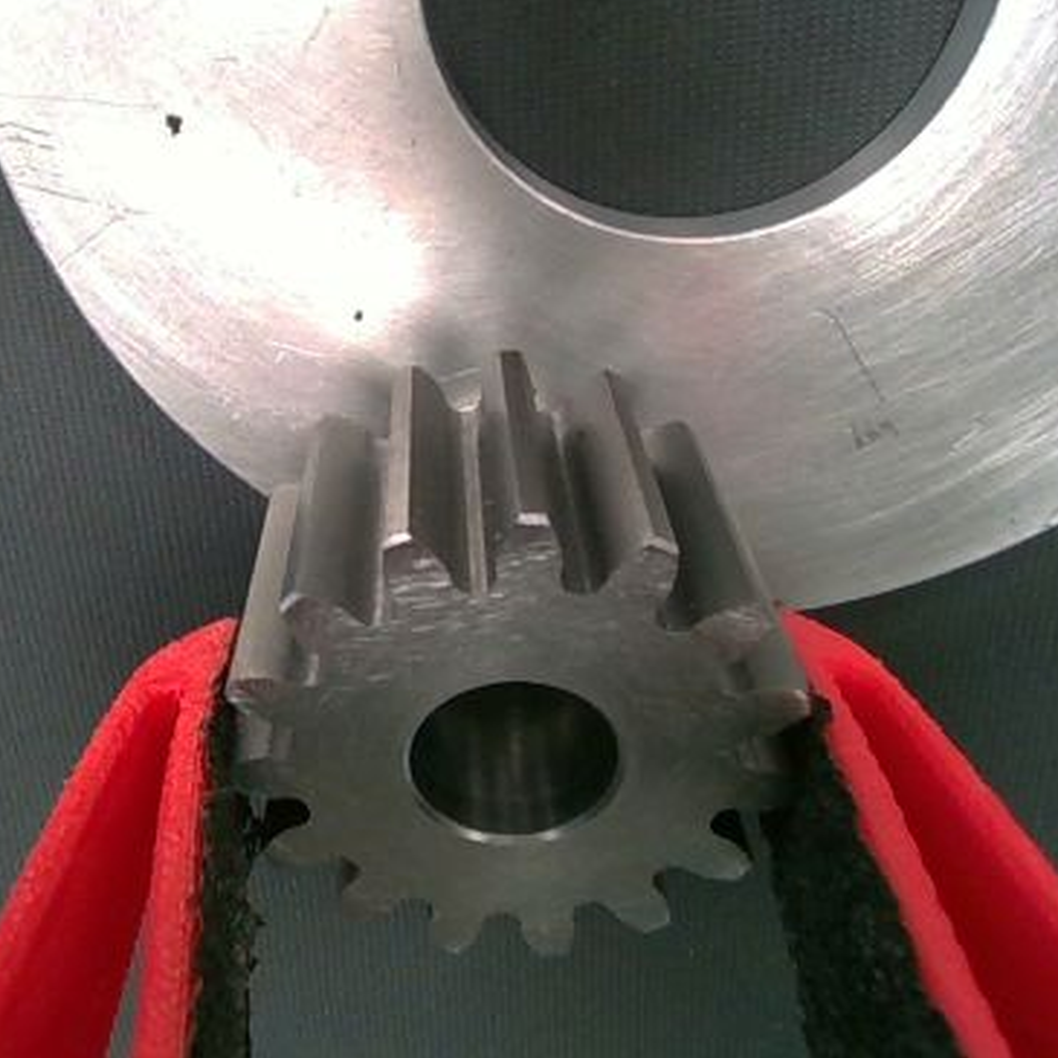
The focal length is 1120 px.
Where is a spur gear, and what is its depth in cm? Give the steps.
Location: (514, 671)
Edge pixels: (245, 782), (745, 551)
Size in the image = √((745 − 245)² + (782 − 551)²) = 551 px
Physical size ≈ 3.9 cm
Depth = focal length × physical size / size in the image = 1120 × 3.9 / 551 = 7.9 cm
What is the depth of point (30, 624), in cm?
13.6
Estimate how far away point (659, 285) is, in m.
0.107
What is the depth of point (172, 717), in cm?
7.9
